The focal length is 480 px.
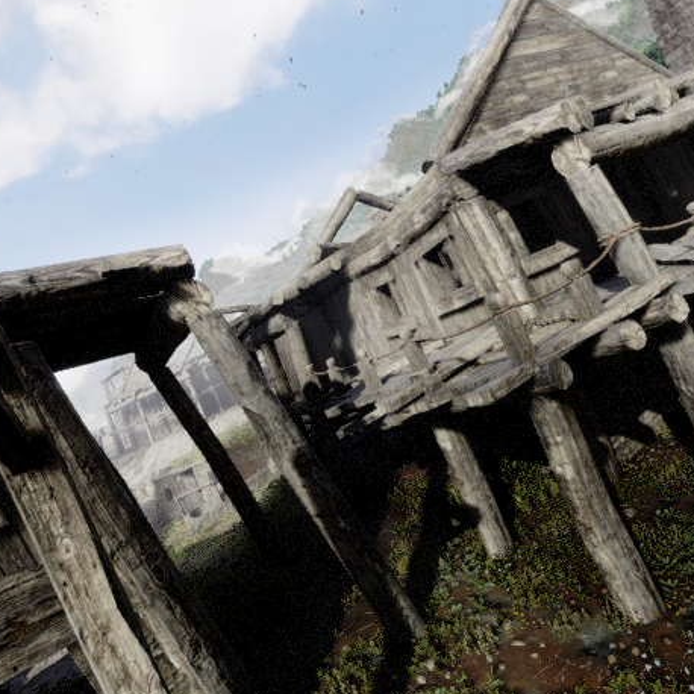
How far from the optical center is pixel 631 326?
5.12 metres

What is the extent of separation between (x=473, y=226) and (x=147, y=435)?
160 ft

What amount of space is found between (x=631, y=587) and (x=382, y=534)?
197 inches

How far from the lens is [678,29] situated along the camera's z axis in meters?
20.8

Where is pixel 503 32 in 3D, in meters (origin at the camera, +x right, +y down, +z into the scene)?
(3.16, -6.34, 9.69)

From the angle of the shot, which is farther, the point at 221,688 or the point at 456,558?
the point at 456,558

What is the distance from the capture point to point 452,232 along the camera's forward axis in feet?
28.4

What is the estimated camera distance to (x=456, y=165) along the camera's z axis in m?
8.03

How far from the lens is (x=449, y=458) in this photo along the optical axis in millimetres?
7173

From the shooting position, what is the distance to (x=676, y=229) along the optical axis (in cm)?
990

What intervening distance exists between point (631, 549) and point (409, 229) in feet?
21.4

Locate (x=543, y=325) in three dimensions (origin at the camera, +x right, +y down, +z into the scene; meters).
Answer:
(3.12, -0.36, 7.74)

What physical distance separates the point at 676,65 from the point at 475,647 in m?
25.8

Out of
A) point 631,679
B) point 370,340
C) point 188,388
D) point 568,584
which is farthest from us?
point 188,388

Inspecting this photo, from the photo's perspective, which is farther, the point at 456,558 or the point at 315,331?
the point at 315,331

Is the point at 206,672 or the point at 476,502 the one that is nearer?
the point at 206,672

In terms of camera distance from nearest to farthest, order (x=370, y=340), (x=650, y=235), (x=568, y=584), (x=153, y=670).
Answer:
(x=153, y=670)
(x=568, y=584)
(x=650, y=235)
(x=370, y=340)

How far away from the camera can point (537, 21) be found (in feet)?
33.7

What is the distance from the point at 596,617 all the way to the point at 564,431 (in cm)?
207

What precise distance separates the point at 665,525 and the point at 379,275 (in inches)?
281

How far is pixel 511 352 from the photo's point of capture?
205 inches

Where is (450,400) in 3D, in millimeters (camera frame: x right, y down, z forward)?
(1359, 696, 6378)

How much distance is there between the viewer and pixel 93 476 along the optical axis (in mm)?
4843
